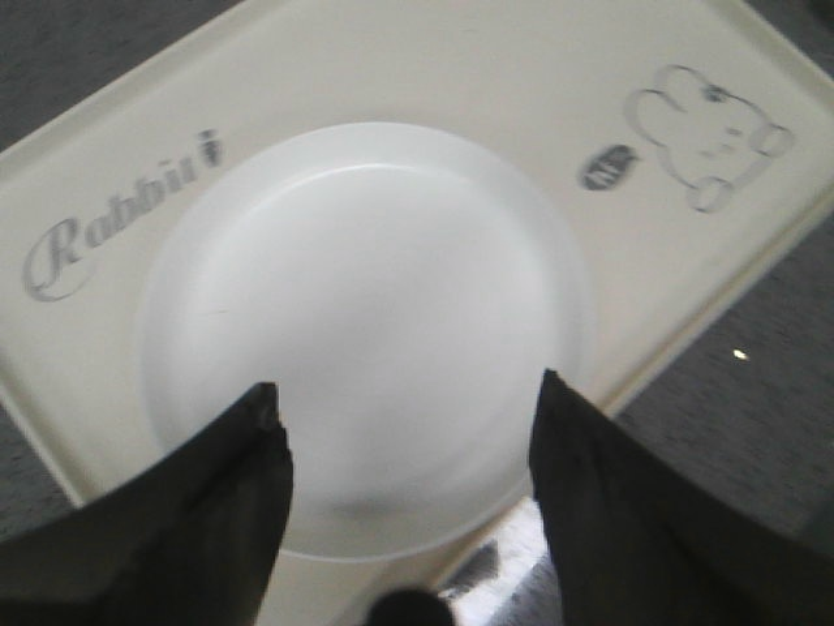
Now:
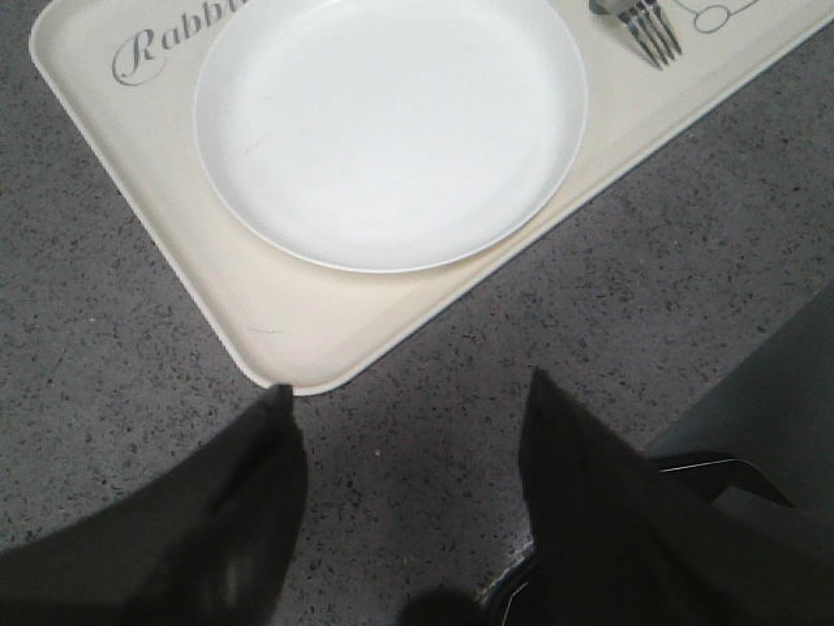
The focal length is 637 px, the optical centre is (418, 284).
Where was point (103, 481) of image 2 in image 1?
out of view
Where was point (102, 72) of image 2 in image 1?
[13, 284]
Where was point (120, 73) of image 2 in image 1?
[36, 284]
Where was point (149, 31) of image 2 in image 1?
[70, 222]
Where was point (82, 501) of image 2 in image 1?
out of view
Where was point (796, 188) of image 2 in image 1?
[808, 396]
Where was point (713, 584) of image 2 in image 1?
on the gripper
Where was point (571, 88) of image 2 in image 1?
[572, 297]
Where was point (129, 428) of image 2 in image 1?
out of view
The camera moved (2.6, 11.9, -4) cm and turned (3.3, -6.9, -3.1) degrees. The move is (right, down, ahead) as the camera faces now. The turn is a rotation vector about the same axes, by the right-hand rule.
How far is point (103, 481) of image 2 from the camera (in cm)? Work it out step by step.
Same point in image 1: out of view, so can't triangulate
Estimated depth ≈ 26.3 cm
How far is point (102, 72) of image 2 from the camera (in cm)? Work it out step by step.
Same point in image 1: (13, 284)
Lens distortion: small
With the camera's turn undone = (13, 284) rotated by (-3.3, 6.9, 3.1) degrees = (113, 301)
Parallax in y = 301 - 72 = 229 px
Pixels from centre = 301 - 284 = 17 px
Depth = (focal length * move down - pixels from centre * move ahead) / parallax = (637 * 11.9 - 17 * (-4)) / 229 = (7580.3 - (-68)) / 229 = 7648.3 / 229 = 33.4 cm
